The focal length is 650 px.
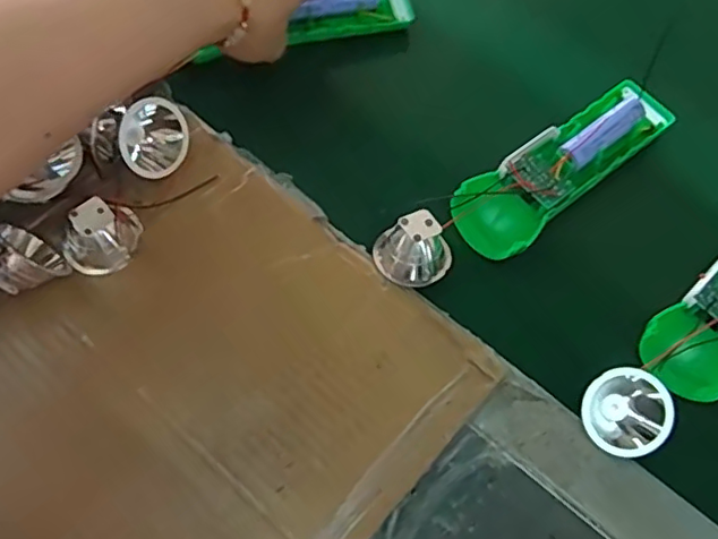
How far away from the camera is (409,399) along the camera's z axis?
337mm

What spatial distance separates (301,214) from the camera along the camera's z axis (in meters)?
0.377

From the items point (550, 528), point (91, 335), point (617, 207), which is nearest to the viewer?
point (550, 528)

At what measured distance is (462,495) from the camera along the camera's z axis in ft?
1.048

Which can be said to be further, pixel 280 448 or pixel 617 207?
pixel 617 207

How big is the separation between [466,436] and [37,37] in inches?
10.13

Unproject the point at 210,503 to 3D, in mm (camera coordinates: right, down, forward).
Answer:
(-74, 116, 316)

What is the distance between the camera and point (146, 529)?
0.309 m

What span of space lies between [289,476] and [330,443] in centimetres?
2.6

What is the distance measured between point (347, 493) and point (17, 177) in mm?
202

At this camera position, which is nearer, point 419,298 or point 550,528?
point 550,528

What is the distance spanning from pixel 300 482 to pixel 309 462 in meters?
0.011

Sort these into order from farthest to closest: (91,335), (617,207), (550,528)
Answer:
(617,207), (91,335), (550,528)

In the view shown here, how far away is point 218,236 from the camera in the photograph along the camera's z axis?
0.373 m

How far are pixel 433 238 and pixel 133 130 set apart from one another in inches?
7.20

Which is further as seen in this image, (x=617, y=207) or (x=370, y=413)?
(x=617, y=207)

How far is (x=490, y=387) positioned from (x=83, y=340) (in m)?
0.217

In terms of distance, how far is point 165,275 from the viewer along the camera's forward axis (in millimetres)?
363

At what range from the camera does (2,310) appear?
1.135ft

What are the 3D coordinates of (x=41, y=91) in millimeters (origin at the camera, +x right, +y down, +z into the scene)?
(-117, -65, 247)

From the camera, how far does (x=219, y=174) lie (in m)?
0.386

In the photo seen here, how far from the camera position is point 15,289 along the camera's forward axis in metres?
0.338

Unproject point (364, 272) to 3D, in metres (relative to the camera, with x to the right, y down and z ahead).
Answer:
(0.003, 0.002, 0.364)
